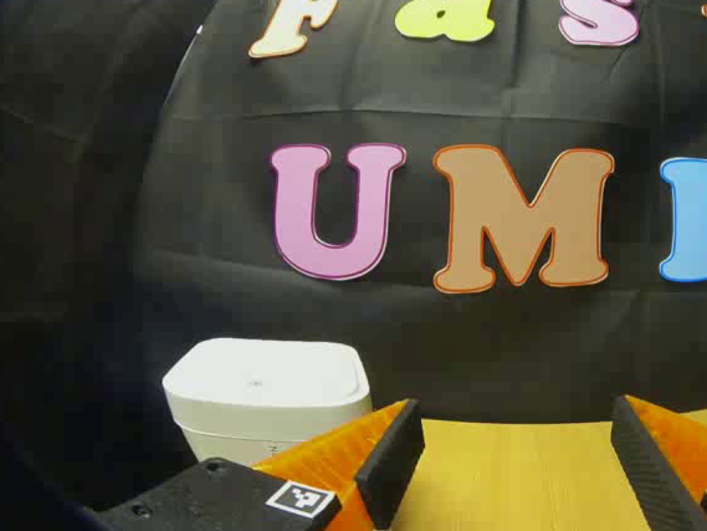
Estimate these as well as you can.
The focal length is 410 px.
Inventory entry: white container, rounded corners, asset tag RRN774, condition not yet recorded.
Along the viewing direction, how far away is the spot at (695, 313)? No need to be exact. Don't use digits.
fifty-one centimetres
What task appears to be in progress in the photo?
The specific task is not clear, as the gripper's jaws are open and nothing is visibly held between them.
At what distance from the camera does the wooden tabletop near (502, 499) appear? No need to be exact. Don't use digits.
forty-six centimetres
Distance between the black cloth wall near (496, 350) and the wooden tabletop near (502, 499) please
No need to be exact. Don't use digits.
thirty-two centimetres
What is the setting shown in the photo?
The setting is a light wood-toned tabletop in front of a black cloth backdrop decorated with colourful letters.
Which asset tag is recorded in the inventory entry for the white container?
The recorded asset tag is RRN774.
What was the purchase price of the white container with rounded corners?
The purchase price of the white container cannot be determined from the photo.
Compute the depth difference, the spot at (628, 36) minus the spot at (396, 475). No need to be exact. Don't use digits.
thirty-eight centimetres
